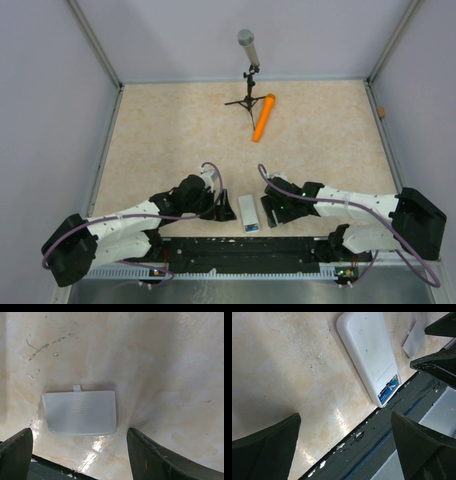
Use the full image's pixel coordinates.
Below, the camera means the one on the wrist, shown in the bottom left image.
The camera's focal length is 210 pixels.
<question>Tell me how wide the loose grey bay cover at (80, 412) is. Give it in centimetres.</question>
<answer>About 5.1 centimetres.</answer>
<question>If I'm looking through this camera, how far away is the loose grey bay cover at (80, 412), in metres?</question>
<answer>About 0.148 metres.</answer>
